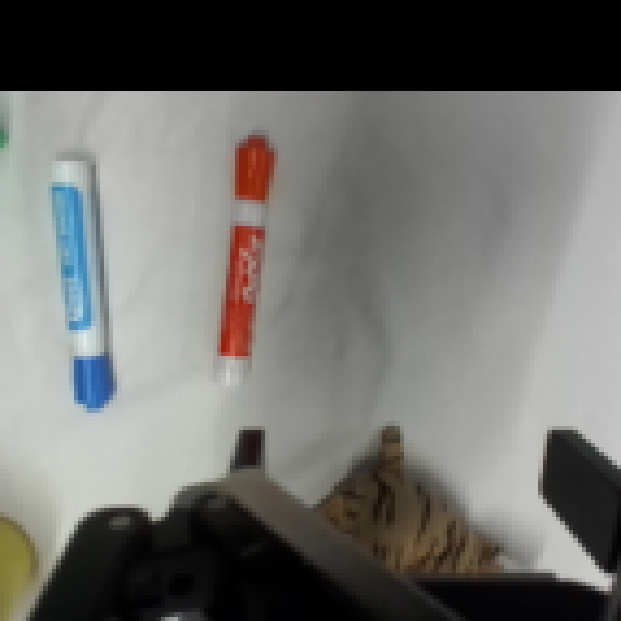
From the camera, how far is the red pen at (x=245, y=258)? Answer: The red pen at (x=245, y=258) sits about 259 mm away.
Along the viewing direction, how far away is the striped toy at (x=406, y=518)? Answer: That's 273 mm.
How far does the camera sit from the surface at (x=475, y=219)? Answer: Maybe 282 mm.
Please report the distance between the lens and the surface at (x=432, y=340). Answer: Somewhere near 288 mm.
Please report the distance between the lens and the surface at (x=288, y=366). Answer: Depth: 284 mm.
